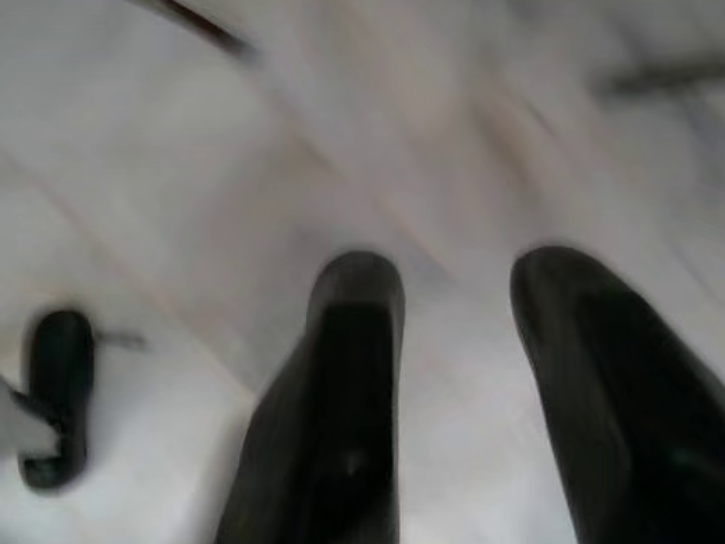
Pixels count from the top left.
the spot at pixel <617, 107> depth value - 77.7 centimetres
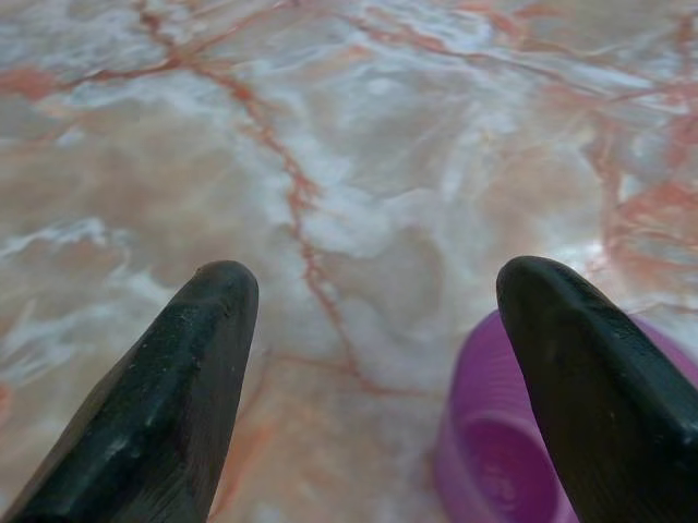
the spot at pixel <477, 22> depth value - 43.5 centimetres
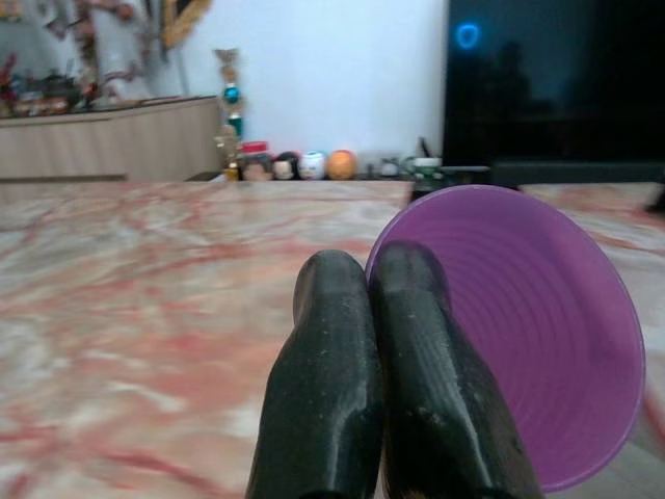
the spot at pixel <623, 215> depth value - 62.6 centimetres
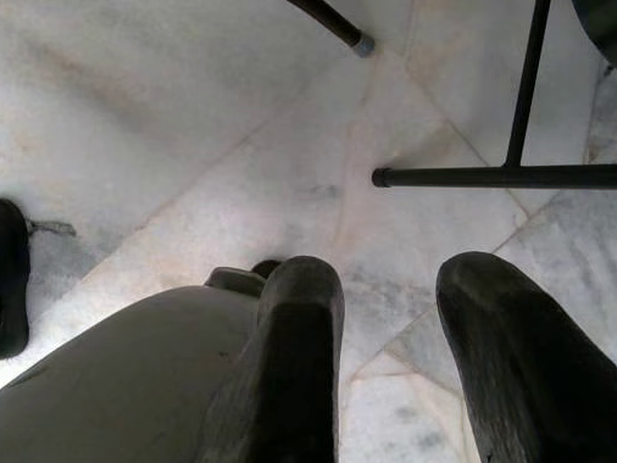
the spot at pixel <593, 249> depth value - 66.9 centimetres
